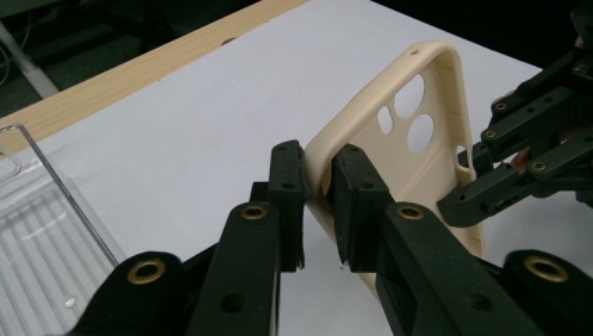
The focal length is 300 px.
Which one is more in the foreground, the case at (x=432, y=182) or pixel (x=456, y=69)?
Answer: Pixel (x=456, y=69), I think.
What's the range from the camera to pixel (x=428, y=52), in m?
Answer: The depth is 0.122 m.
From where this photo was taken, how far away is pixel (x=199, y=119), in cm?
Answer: 35.8 cm.
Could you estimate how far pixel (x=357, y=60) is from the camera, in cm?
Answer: Its depth is about 44.0 cm.
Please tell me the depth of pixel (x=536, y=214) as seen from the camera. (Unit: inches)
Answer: About 11.6 in from the camera.
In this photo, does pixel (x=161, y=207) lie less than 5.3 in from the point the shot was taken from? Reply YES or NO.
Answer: NO
